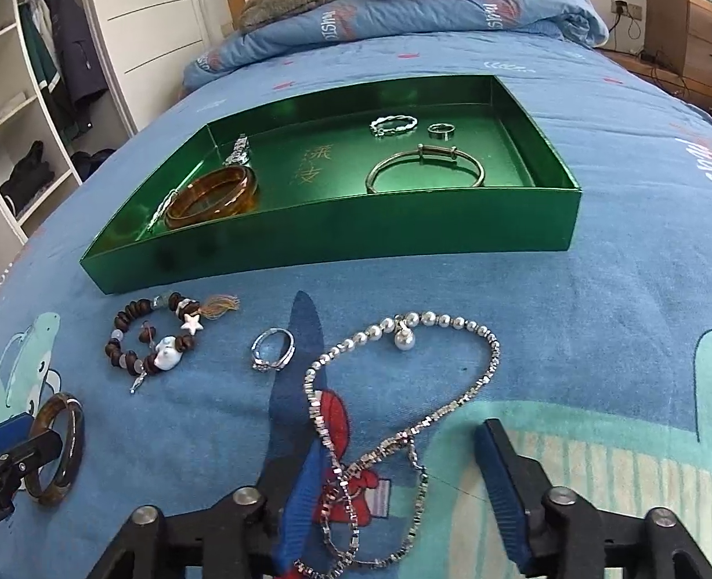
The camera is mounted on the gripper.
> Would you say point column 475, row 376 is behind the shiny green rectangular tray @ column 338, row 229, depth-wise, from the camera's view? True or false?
False.
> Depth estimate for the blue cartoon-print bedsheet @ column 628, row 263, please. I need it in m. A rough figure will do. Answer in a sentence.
Relative to the camera, the blue cartoon-print bedsheet @ column 628, row 263 sits at a depth of 0.13 meters.
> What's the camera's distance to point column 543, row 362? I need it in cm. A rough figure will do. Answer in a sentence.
Point column 543, row 362 sits 11 centimeters from the camera.
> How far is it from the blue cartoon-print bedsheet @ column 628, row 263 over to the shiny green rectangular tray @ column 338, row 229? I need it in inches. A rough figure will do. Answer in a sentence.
The segment joining the blue cartoon-print bedsheet @ column 628, row 263 and the shiny green rectangular tray @ column 338, row 229 has a length of 5 inches.
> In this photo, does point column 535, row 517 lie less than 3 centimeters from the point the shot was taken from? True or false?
False.
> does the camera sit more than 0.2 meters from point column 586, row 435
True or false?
False.
